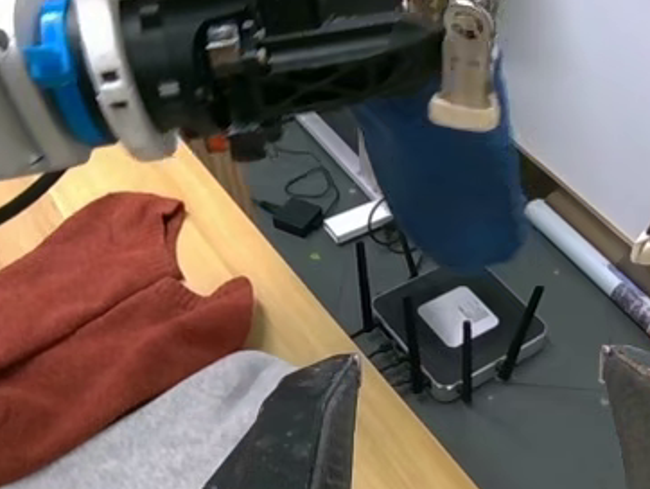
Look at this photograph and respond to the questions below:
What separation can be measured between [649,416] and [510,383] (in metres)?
1.07

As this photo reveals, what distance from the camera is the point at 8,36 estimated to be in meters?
0.23

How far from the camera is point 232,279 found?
450mm

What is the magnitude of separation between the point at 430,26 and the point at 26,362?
1.019ft

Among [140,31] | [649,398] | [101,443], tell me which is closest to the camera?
[649,398]

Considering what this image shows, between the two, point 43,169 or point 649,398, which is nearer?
point 649,398

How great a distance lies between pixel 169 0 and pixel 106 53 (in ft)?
0.08

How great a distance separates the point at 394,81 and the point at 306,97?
0.099 feet

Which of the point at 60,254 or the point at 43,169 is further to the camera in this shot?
the point at 60,254

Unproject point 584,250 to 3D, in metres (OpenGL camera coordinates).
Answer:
(0.477, -0.010, -1.247)

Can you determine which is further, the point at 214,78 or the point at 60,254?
the point at 60,254

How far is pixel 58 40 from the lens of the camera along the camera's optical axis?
0.23 meters

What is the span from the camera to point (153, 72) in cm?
23.6

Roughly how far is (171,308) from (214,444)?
10.1 centimetres

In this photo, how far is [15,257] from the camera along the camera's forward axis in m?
0.51

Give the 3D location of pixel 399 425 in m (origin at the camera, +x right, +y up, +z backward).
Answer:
(0.040, -0.096, -0.370)

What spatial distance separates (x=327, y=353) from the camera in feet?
1.35

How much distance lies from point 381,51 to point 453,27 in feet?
0.08

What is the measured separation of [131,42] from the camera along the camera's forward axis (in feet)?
0.77

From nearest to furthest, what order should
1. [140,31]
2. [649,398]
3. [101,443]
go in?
[649,398]
[140,31]
[101,443]

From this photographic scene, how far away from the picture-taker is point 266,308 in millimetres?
445

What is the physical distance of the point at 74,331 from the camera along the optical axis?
17.24 inches

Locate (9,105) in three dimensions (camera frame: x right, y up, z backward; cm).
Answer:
(-10.1, 4.4, -24.6)
